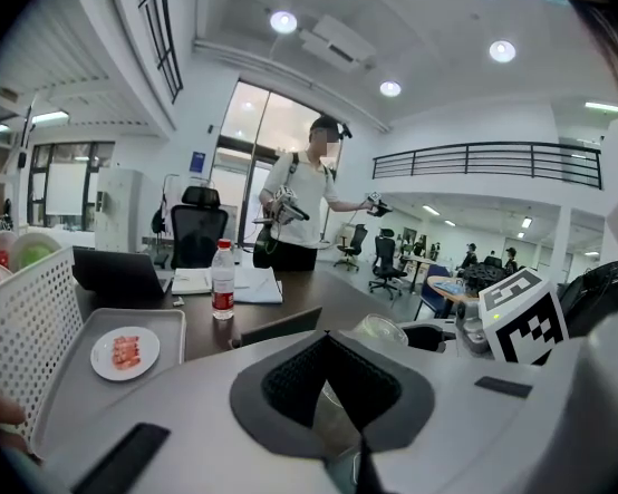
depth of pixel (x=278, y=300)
1.9 ft.
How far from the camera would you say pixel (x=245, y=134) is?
Roughly 11.6 ft from the viewpoint.
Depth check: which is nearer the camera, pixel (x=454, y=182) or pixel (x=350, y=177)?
Pixel (x=454, y=182).
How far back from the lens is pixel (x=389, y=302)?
Depth: 8.0 ft.
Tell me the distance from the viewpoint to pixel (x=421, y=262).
Somewhere near 9.9 ft.
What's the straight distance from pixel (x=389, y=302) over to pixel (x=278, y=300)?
The distance is about 7.9 ft.
